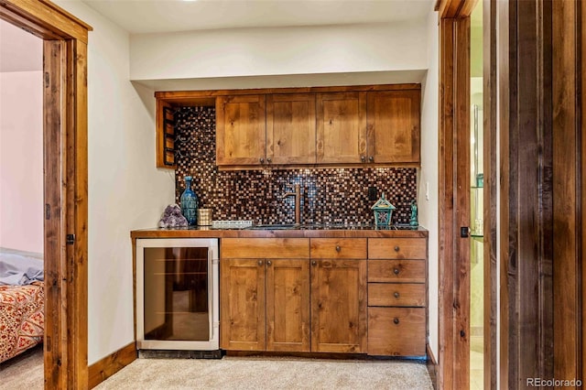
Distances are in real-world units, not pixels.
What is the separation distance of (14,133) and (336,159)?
10.2 ft

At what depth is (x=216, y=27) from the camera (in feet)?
9.66

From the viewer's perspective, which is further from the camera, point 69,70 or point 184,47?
point 184,47

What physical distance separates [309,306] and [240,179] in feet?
4.33

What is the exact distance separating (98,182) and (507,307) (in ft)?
7.99

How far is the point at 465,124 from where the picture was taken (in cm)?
218

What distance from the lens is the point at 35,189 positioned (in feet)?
12.8

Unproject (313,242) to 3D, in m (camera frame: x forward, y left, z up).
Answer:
(2.95, -0.15, -0.34)

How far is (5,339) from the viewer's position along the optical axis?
282cm

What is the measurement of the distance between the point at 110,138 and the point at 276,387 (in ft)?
6.45

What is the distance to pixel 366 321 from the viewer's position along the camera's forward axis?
2916 millimetres

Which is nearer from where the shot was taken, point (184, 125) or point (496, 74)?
point (496, 74)

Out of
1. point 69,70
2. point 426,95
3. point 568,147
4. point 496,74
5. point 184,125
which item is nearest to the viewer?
point 568,147

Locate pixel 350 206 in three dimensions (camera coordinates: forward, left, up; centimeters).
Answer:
(354, -50, -10)

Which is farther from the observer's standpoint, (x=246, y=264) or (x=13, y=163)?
(x=13, y=163)

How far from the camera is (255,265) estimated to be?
299 cm

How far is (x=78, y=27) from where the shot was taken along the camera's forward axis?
2.45 metres

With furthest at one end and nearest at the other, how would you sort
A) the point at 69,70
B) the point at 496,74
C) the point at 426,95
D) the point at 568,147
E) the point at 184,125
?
the point at 184,125, the point at 426,95, the point at 69,70, the point at 496,74, the point at 568,147

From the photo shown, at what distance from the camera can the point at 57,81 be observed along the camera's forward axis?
95.0 inches

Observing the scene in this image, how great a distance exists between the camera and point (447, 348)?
2.23m

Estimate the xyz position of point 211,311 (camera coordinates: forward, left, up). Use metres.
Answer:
(3.01, 0.60, -0.86)

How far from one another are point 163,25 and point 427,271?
8.33ft

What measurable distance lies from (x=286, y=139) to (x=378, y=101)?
79cm
